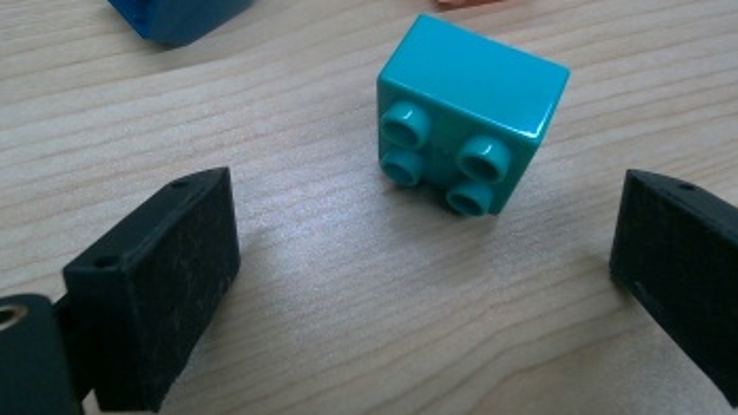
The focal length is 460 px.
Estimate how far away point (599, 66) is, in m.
0.128
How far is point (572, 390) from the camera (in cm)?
8.9
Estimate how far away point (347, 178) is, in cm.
11.1
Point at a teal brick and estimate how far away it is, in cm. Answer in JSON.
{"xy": [470, 125], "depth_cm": 8.3}
